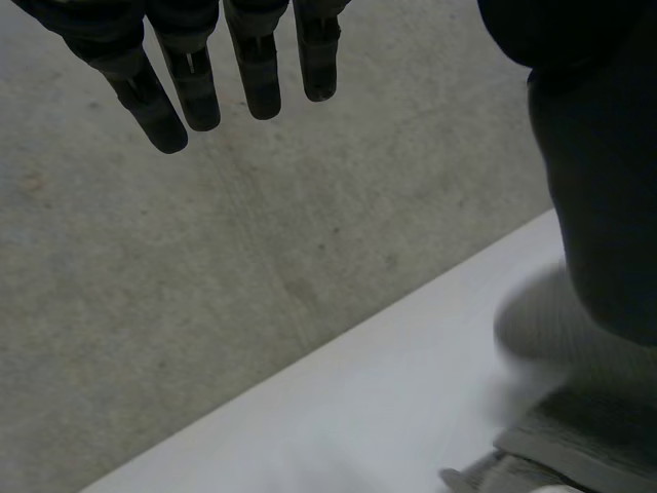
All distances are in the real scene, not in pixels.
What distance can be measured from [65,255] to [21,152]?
0.495 ft

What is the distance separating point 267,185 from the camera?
2.203 ft

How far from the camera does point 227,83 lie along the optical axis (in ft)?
2.158

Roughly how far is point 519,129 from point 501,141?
63 mm

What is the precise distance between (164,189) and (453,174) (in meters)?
0.543

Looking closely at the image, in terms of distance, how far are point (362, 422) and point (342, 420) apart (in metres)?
0.031

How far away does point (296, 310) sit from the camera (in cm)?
67.6

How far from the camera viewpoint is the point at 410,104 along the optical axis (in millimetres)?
786

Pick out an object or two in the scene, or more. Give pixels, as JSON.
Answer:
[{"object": "towel", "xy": [579, 441]}]

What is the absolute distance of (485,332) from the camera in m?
0.469

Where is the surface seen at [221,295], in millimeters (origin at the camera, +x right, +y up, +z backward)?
(-170, -71, -633)

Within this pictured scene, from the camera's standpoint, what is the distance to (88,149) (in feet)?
1.893

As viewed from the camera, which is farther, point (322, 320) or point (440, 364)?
point (322, 320)

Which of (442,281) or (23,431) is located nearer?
(23,431)

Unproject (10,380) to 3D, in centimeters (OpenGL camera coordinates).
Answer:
(-42.1, -17.3, -52.8)

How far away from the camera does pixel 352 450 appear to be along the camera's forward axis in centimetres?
36.8

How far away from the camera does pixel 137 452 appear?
1.882 ft

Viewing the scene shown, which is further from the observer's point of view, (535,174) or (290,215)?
(535,174)
